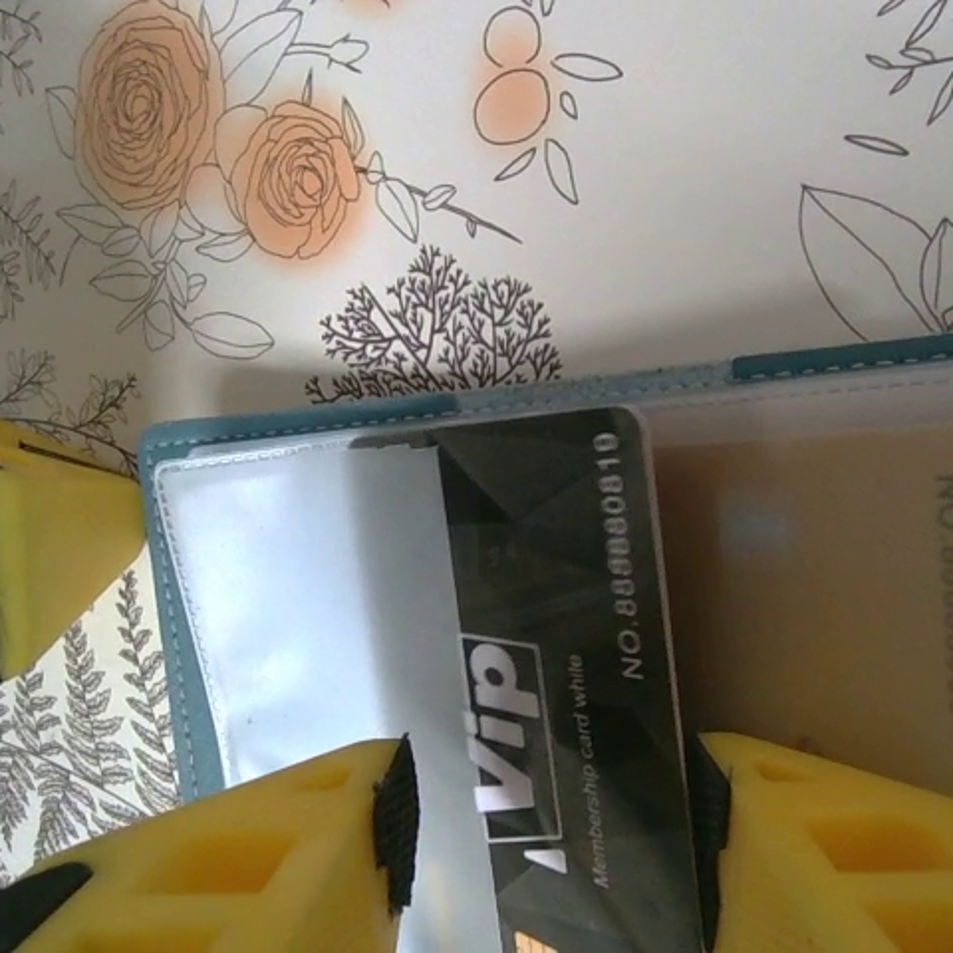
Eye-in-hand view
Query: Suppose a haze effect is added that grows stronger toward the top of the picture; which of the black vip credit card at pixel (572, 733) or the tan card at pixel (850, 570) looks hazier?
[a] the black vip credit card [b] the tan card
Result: b
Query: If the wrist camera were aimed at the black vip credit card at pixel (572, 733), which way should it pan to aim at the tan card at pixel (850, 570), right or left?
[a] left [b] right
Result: b
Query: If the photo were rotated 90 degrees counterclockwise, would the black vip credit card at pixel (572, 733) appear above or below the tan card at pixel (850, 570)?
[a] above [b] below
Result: b
